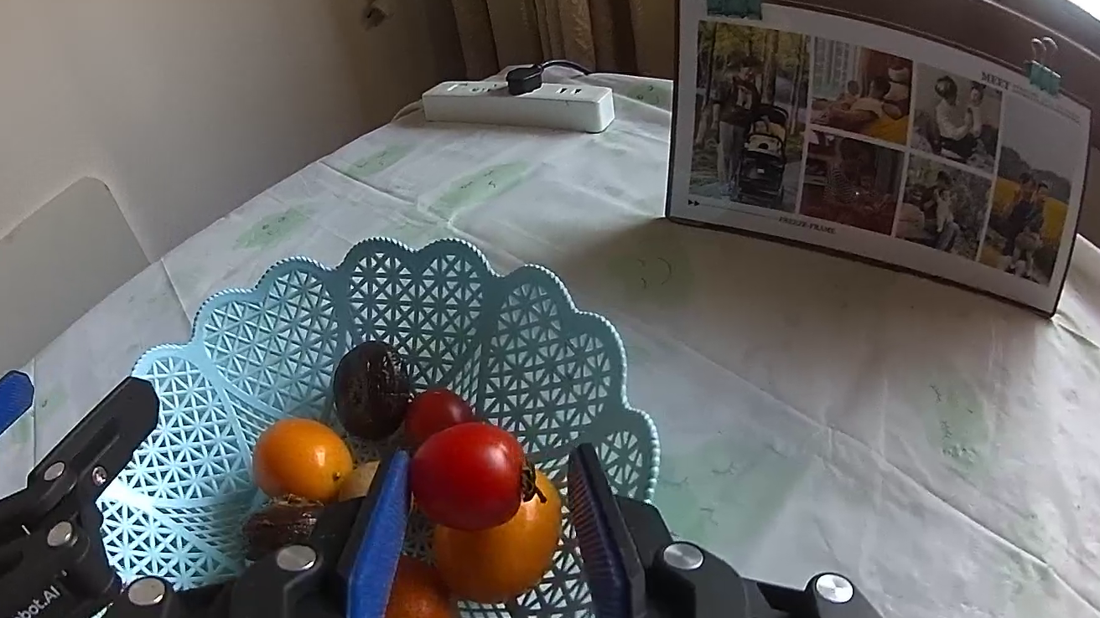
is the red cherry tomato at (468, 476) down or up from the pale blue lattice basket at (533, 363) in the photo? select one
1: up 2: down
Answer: 2: down
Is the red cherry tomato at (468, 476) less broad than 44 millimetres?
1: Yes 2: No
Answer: 1: Yes
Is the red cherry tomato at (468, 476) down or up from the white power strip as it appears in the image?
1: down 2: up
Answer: 1: down
